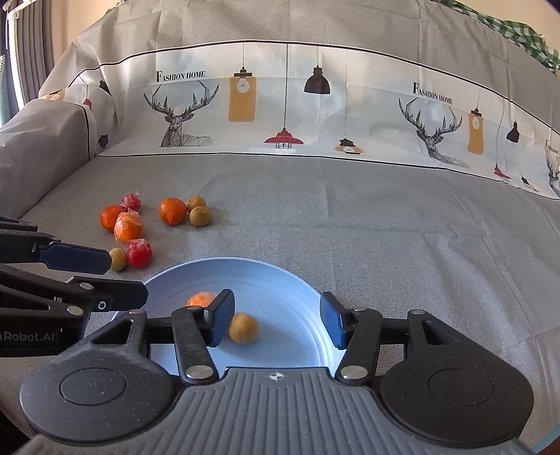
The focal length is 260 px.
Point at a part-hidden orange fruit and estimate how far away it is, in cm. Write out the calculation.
Position in the image: (172, 207)
Edge pixels: (173, 197), (173, 225)
Size in the image = 225 - 197 = 28 px
Real size: about 3.7 cm
Depth = focal length * real size / size in the image = 260 * 3.7 / 28 = 34.4 cm
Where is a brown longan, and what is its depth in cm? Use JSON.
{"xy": [244, 326], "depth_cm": 19.6}
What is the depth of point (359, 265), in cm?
28.6
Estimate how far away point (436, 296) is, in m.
0.249
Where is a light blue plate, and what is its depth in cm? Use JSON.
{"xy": [294, 338], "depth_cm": 21.0}
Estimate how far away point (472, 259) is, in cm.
29.0
